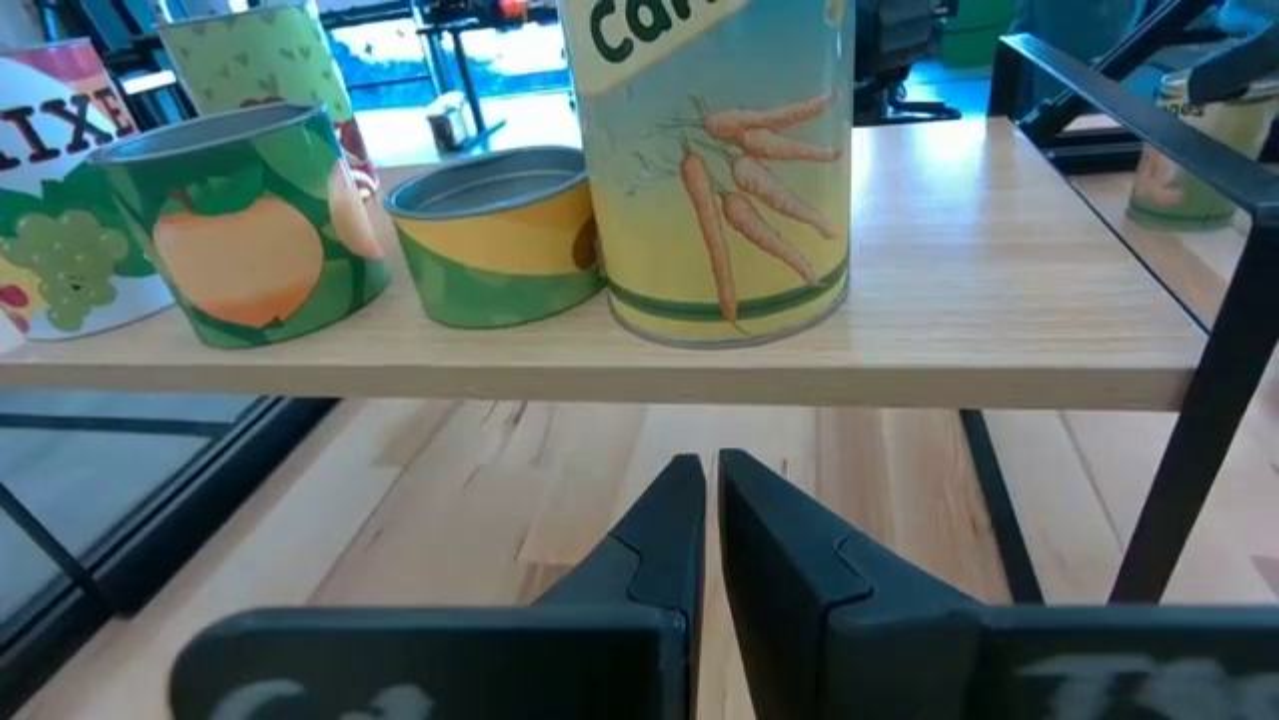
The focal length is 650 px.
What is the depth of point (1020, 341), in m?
0.139
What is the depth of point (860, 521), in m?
0.285
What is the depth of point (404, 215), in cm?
16.9
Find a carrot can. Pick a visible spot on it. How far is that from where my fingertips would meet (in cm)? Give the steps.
Where the fingertips would meet: at (705, 480), depth ~ 11.0 cm
Carrot can: at (712, 79), depth ~ 12.3 cm
Ahead = object depth - fingertip depth = 12.3 - 11.0 = 1.3 cm
Right of the fingertips ~ 0.3 cm
Down from the fingertips ~ -7.4 cm
Total distance = sqrt(ahead**2 + right**2 + down**2) = sqrt(1.3**2 + 0.3**2 + (-7.4)**2) = 7.5 cm
